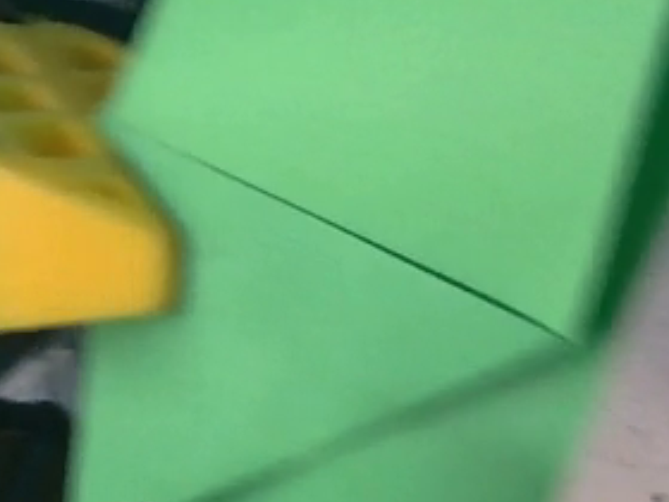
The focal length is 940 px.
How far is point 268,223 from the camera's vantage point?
0.140 metres

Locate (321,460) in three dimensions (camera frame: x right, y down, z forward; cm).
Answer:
(-0.2, 3.2, 14.4)

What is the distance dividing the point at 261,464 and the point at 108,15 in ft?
0.325

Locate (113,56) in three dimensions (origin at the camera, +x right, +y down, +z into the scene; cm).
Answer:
(-4.3, -3.8, 18.2)

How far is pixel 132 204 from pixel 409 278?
2.00 inches

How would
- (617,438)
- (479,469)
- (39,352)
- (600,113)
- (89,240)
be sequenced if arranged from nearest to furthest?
(600,113)
(479,469)
(89,240)
(617,438)
(39,352)

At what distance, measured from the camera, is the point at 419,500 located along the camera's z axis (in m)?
0.135

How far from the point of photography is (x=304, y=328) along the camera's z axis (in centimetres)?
13.9

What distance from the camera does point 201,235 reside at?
0.493 feet

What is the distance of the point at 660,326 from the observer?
46.1cm

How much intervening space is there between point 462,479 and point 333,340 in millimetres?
26

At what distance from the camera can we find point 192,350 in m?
0.157

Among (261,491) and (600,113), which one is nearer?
(600,113)

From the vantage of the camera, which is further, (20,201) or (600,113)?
(20,201)

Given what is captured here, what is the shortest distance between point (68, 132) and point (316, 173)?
2.02 inches

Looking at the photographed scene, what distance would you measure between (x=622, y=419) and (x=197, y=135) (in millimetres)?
345

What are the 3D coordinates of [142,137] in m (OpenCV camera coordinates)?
(-0.032, -0.019, 0.156)

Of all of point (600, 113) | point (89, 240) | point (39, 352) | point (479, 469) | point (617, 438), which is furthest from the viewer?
point (39, 352)

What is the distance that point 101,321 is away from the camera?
0.561ft

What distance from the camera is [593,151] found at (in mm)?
106

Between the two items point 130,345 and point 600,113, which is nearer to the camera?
point 600,113

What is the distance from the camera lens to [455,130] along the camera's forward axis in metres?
0.118

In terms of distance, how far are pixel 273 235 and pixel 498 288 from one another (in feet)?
0.127
